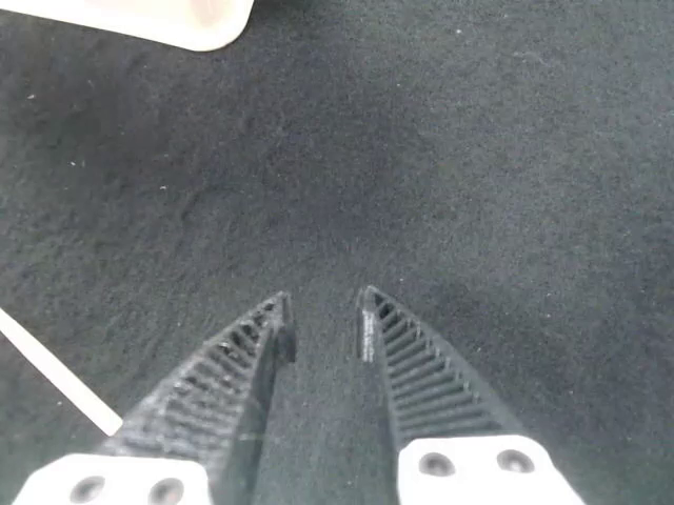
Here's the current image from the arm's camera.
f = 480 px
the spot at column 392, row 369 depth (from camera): 0.101 m
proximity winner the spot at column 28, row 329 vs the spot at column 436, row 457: The spot at column 436, row 457
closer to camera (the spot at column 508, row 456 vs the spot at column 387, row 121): The spot at column 508, row 456
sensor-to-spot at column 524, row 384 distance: 0.167 m
